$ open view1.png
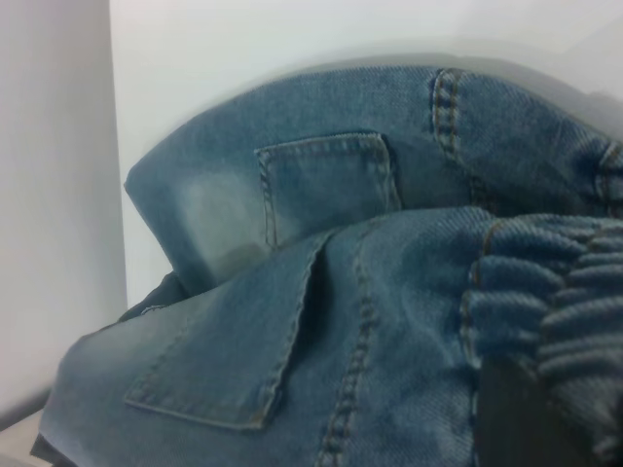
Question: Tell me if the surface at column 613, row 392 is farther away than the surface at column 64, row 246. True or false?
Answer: false

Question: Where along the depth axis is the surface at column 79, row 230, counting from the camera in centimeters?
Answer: 70.7 cm

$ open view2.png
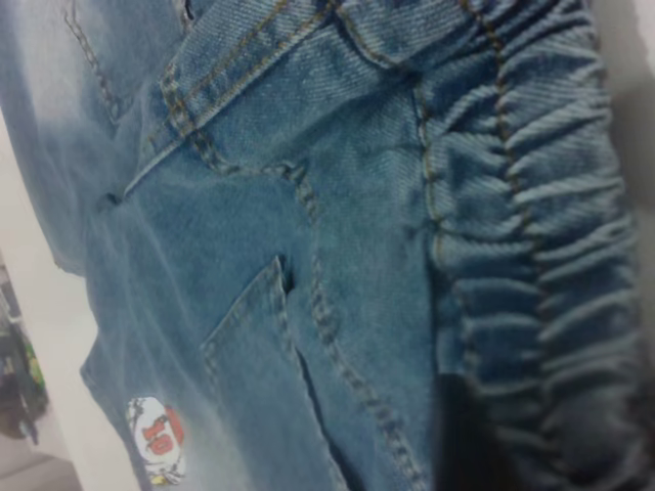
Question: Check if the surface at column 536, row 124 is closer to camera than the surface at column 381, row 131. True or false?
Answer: true

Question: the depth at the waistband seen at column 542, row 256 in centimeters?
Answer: 14.1 cm

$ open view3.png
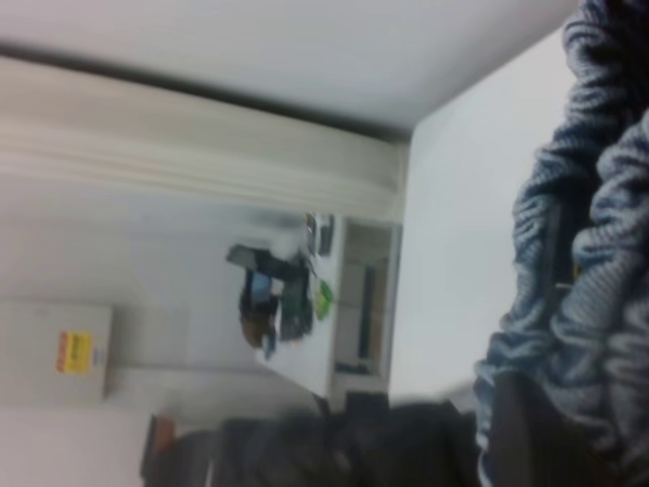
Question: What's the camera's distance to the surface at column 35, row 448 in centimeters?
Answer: 302.7 cm

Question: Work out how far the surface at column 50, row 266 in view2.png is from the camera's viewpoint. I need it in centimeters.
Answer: 64.2 cm

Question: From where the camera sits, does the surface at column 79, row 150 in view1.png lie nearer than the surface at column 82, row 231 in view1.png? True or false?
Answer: true

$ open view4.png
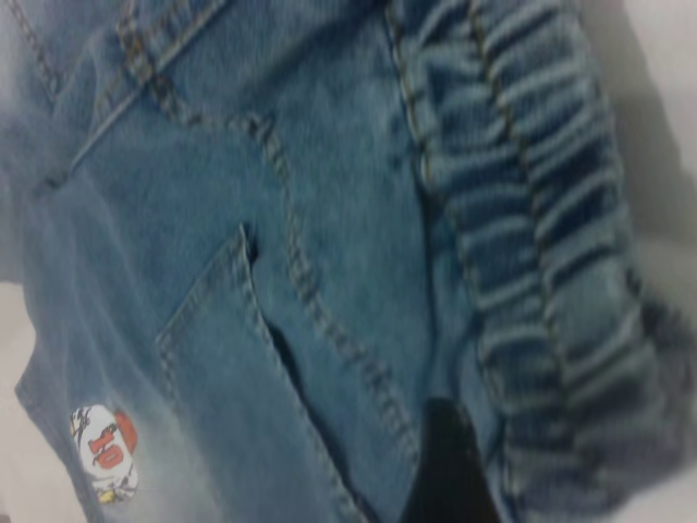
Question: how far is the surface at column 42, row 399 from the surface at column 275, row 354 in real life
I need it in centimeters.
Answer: 29.1 cm

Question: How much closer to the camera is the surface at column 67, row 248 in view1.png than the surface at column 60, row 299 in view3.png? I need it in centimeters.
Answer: 236.7 cm

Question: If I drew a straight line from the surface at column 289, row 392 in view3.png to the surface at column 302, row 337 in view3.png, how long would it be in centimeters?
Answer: 137.0 cm

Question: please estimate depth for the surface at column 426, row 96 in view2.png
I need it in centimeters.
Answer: 15.3 cm

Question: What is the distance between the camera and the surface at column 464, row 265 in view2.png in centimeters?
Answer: 15.2 cm

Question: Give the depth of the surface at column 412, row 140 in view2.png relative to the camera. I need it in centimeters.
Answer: 15.9 cm

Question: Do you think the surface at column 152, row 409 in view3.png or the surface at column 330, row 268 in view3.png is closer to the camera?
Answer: the surface at column 330, row 268 in view3.png

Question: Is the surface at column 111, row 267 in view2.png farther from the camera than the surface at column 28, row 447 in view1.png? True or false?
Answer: false

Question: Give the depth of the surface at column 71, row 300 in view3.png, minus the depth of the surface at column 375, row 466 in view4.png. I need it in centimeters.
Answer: 289.6 cm

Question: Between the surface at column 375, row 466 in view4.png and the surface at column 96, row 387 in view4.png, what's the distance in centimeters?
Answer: 22.1 cm

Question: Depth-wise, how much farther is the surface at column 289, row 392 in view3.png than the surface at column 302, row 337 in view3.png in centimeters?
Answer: 127.8 cm

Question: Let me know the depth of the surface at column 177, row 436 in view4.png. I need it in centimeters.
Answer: 32.2 cm

